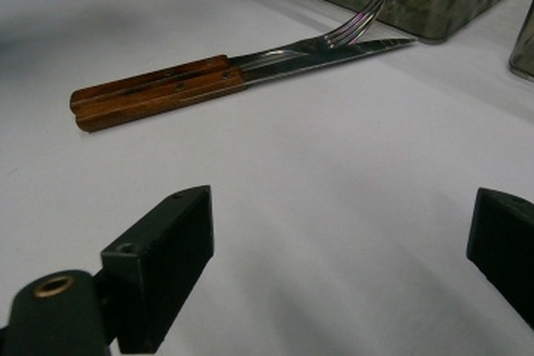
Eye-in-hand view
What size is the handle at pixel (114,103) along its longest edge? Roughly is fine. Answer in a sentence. Based on the photo, the length of the handle at pixel (114,103) is estimated at 10 cm.
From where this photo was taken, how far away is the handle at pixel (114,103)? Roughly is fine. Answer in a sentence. In camera coordinates, the handle at pixel (114,103) has a depth of 18 cm.
